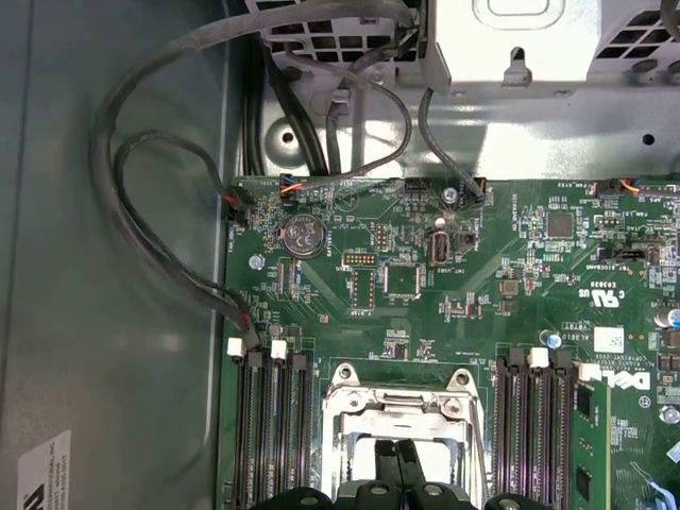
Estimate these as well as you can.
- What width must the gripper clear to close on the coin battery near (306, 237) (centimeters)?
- 2 cm
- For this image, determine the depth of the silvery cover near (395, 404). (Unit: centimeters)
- 20 cm
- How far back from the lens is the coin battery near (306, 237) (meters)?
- 0.21 m
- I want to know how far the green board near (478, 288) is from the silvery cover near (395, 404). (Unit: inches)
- 3 in
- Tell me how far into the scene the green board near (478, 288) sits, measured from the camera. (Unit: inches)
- 8 in
